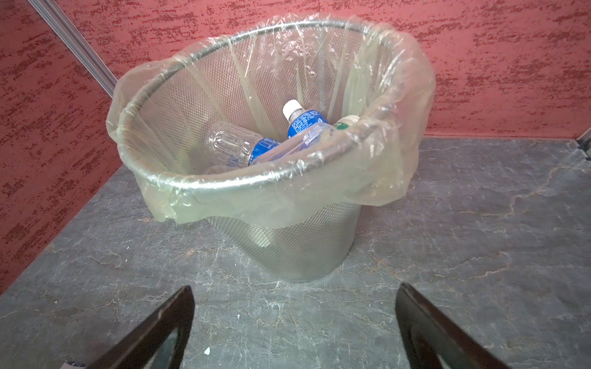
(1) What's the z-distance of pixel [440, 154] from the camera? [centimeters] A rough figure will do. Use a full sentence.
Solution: The estimated depth of pixel [440, 154] from the camera is 45 cm.
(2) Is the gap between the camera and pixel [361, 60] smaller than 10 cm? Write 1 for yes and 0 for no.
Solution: 0
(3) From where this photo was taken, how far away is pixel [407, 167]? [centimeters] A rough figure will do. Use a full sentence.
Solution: In camera coordinates, pixel [407, 167] has a depth of 18 cm.
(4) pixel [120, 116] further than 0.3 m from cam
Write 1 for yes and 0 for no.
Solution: 0
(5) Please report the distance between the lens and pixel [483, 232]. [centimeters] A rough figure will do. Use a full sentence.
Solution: Pixel [483, 232] is at a depth of 34 cm.
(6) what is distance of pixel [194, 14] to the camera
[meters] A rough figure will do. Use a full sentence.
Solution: Pixel [194, 14] has a depth from the camera of 0.44 m.
